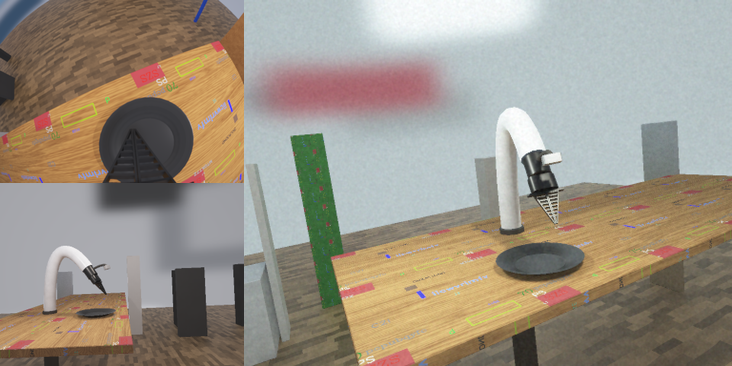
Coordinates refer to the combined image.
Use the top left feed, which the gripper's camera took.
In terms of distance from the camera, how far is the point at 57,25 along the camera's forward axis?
1511mm

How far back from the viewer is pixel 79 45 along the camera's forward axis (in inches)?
50.60

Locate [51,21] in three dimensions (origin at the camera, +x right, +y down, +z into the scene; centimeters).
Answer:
(-151.2, -150.4, 160.2)

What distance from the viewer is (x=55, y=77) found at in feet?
3.911

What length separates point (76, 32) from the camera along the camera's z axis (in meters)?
1.366

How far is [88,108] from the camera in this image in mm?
272

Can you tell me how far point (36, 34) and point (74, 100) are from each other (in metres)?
2.493

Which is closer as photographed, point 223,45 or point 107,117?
point 107,117

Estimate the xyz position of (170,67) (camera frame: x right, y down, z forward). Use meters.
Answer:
(0.141, -0.069, 0.281)

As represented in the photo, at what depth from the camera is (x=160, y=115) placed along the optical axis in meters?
0.243

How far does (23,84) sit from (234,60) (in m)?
3.044

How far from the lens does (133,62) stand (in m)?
1.139

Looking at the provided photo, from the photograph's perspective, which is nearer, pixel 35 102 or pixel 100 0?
pixel 35 102

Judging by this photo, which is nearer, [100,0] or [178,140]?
[178,140]

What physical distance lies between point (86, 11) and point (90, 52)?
109.3 cm

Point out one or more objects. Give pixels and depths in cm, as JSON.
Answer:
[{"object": "plate", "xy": [154, 129], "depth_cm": 24.0}]

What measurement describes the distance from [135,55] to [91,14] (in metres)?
1.180

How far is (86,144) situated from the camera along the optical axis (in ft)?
0.811
